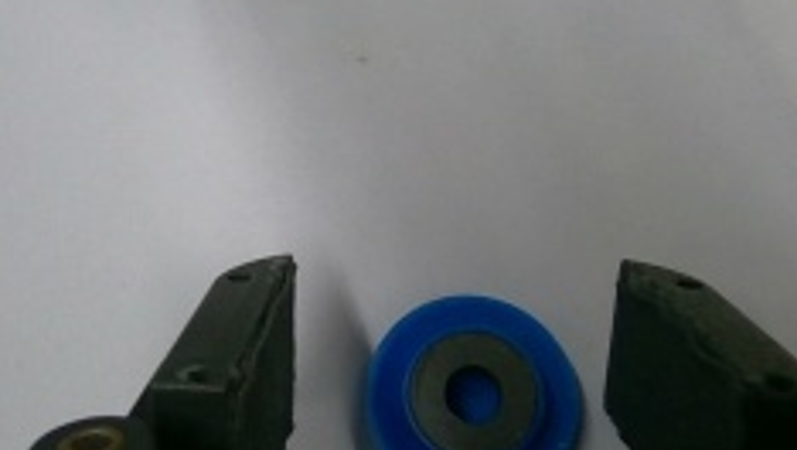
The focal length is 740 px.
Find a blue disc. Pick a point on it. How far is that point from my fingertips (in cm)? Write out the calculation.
Where the fingertips would meet: at (438, 302), depth ≈ 11.2 cm
Blue disc: at (475, 393), depth ≈ 10.4 cm
Ahead = object depth - fingertip depth = 10.4 - 11.2 = -0.8 cm
Right of the fingertips ≈ 0.5 cm
Down from the fingertips ≈ 1.2 cm
Total distance = √(ahead² + right² + down²) = √((-0.8)² + 0.5² + 1.2²) = 1.5 cm
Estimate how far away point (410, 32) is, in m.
0.134
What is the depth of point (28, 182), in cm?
12.2
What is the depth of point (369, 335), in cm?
11.3
